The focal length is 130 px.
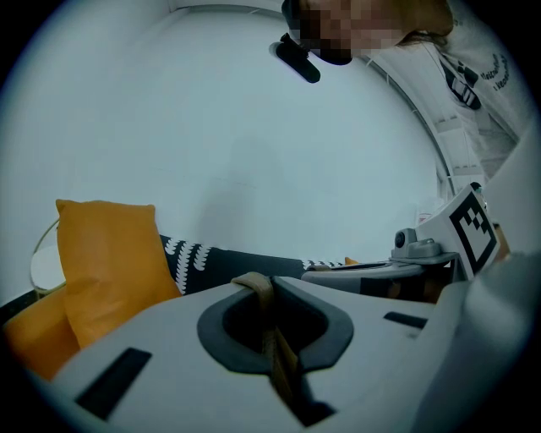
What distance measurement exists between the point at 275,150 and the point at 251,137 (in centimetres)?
13.3

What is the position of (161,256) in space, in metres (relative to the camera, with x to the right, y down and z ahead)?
(-0.391, 0.150, 0.369)

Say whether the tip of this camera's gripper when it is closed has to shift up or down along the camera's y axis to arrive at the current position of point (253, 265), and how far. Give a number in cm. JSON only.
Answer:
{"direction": "down", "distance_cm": 16.4}

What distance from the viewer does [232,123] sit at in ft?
1.743

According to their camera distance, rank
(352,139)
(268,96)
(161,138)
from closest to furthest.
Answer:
(161,138), (268,96), (352,139)

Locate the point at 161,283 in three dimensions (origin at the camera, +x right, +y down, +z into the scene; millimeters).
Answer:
(-349, 220, 306)

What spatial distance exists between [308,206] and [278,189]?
170 mm

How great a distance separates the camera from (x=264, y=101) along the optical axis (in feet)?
1.799

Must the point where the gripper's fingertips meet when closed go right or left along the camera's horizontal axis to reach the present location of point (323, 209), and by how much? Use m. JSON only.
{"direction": "right", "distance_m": 0.267}

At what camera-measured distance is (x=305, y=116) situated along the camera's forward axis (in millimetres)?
591

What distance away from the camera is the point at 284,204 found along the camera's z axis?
23.46 inches

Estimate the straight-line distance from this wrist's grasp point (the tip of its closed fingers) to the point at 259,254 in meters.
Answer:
0.495

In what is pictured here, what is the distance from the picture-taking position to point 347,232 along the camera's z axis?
26.10 inches

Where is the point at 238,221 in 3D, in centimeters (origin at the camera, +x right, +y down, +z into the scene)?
(-14.0, 2.7, 56.2)

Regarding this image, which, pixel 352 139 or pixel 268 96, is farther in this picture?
pixel 352 139

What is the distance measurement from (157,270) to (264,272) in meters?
0.404

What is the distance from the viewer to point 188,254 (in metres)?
0.457

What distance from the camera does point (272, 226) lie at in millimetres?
590

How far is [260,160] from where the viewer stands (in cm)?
56.8

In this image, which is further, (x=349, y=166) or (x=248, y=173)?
(x=349, y=166)

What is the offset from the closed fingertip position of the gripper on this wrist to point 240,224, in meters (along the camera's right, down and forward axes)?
(-0.141, -0.011, 0.454)

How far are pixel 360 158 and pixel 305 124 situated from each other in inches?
15.77

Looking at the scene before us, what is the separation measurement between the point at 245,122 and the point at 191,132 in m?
0.269

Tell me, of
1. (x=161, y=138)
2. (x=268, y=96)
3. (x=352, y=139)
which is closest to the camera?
(x=161, y=138)

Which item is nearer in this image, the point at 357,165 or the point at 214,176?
the point at 214,176

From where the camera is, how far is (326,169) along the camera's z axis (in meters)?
0.625

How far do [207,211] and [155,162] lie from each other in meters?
0.365
